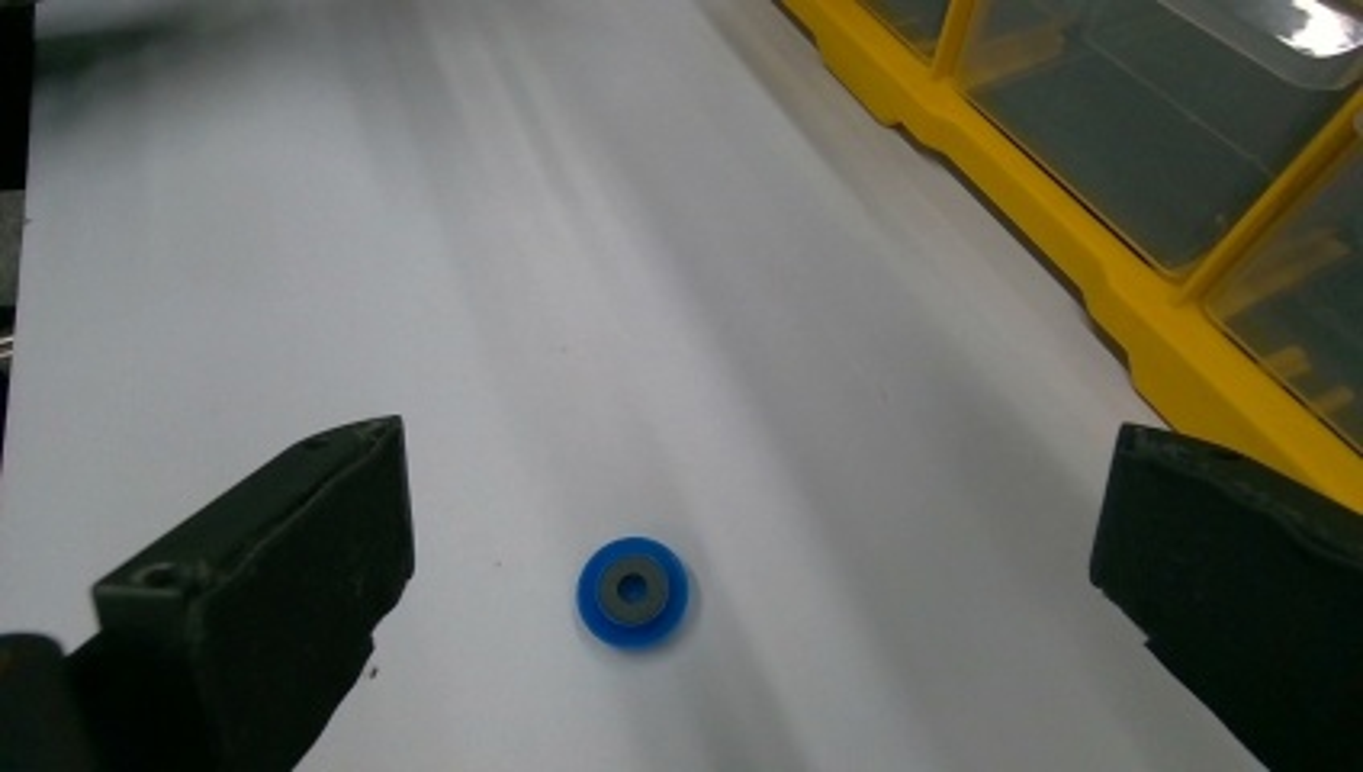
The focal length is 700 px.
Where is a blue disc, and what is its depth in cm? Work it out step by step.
Pixel: (631, 583)
Endpoints: (593, 632), (673, 553)
Size in the image = √((673 - 593)² + (632 - 553)²) = 112 px
Actual size ≈ 2.9 cm
Distance from the camera = focal length · actual size / size in the image = 700 · 2.9 / 112 = 18.1 cm
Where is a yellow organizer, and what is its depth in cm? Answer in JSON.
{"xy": [1142, 120], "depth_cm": 20.1}
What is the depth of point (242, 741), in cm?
6.0
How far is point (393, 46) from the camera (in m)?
0.329
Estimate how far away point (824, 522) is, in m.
0.199
